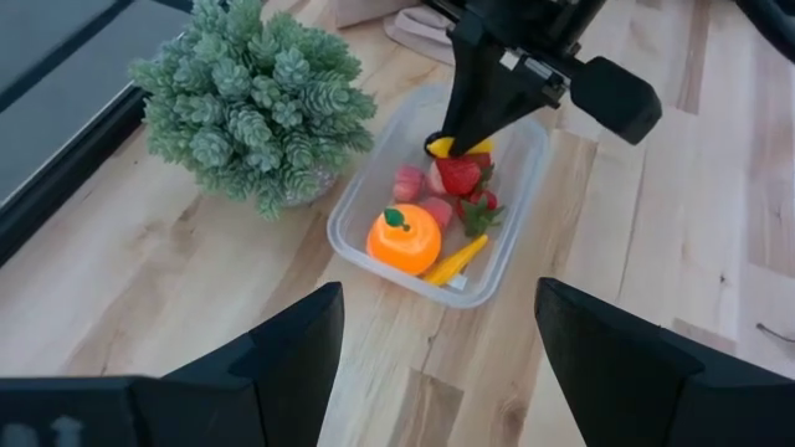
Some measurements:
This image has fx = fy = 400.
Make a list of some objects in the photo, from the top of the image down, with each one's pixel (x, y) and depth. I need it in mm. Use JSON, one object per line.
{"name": "green potted plant", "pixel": [270, 113], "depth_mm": 248}
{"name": "clear plastic container", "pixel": [521, 157], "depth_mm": 375}
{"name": "red strawberry", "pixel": [434, 179], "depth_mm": 327}
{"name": "red strawberry", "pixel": [408, 181], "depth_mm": 327}
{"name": "red strawberry", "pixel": [439, 207], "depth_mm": 315}
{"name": "red strawberry", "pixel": [478, 211], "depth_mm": 314}
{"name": "orange toy fruit", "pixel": [406, 237], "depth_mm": 279}
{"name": "yellow toy banana", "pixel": [451, 266], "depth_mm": 309}

